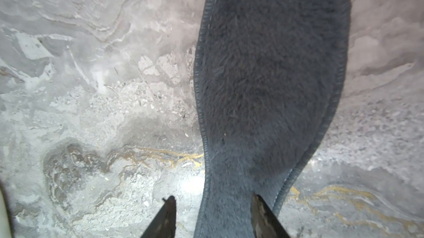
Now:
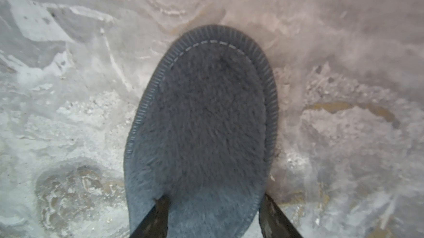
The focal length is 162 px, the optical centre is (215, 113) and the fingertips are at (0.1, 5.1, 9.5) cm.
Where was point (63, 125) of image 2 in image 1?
[54, 115]
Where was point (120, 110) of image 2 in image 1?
[85, 98]
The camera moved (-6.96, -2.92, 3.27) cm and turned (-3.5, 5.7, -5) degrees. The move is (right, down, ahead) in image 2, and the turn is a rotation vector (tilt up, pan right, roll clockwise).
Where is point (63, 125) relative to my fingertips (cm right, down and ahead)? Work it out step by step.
In image 1: (54, 115)
Lens distortion: small
With the camera's turn undone = (54, 115) rotated by (3.5, -5.7, 5) degrees = (19, 88)
Shift in x = 19 - 63 = -44 px
Pixels from centre = 19 - 215 = -196 px
Depth = (focal length * move right - pixels from centre * move ahead) / shift = (162 * (-6.96) - (-196) * 3.27) / (-44) = (-1127.52 - (-640.92)) / (-44) = -486.6 / (-44) = 11.1 cm
Right of the camera = (x - centre x) * depth / focal length = (63 - 215) * 11.1 / 162 = -10.4 cm
Down from the camera = (y - centre y) * depth / focal length = (125 - 113) * 11.1 / 162 = 0.8 cm
From the fingertips = (right, down, depth) - fingertips = (-10.4, 0.8, 11.1) - (0.1, 5.1, 9.5) = (-10.5, -4.3, 1.6) cm
Is that point where the fingertips would close? no
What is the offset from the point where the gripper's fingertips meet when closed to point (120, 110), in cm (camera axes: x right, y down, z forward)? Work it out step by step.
In image 1: (85, 98)
Lens distortion: small
With the camera's turn undone = (85, 98) rotated by (3.5, -5.7, 5) degrees = (57, 73)
Shift in x = 57 - 120 = -63 px
Pixels from centre = 57 - 215 = -158 px
Depth = (focal length * move right - pixels from centre * move ahead) / shift = (162 * (-6.96) - (-158) * 3.27) / (-63) = (-1127.52 - (-516.66)) / (-63) = -610.86 / (-63) = 9.7 cm
Right of the camera = (x - centre x) * depth / focal length = (120 - 215) * 9.7 / 162 = -5.7 cm
Down from the camera = (y - centre y) * depth / focal length = (110 - 113) * 9.7 / 162 = -0.2 cm
From the fingertips = (right, down, depth) - fingertips = (-5.7, -0.2, 9.7) - (0.1, 5.1, 9.5) = (-5.8, -5.3, 0.2) cm
Is that point where the fingertips would close? no
